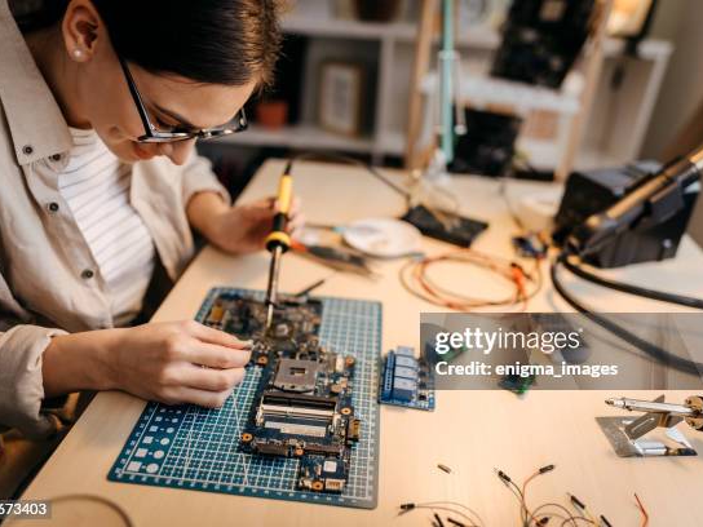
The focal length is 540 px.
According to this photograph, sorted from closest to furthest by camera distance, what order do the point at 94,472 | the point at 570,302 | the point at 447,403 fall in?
1. the point at 94,472
2. the point at 447,403
3. the point at 570,302

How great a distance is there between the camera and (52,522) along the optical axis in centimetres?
56

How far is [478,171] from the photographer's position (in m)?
1.57

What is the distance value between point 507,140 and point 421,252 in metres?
0.58

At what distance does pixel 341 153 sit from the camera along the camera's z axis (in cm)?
230

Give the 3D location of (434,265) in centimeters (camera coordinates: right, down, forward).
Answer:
(17, 0, 109)

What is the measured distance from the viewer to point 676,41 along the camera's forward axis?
2.13m

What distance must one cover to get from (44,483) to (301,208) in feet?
2.71

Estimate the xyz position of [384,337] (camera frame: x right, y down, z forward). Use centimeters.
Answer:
(5, 12, 87)

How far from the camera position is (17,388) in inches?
26.8

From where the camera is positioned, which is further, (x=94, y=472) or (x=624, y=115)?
(x=624, y=115)

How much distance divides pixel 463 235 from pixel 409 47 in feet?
4.61

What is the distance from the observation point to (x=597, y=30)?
62.7 inches

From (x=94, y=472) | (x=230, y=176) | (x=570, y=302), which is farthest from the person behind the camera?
(x=230, y=176)

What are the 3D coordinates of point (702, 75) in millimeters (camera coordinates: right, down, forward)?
(1235, -662, 1907)

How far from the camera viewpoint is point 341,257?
1072mm

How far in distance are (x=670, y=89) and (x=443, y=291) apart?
171 centimetres

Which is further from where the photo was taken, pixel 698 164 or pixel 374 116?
pixel 374 116

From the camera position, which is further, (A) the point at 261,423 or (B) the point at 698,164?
(B) the point at 698,164

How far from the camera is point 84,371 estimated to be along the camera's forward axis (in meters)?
0.71

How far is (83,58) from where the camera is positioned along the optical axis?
2.36 ft

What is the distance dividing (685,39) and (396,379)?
2044 mm

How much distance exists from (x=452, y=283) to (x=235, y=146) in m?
1.84
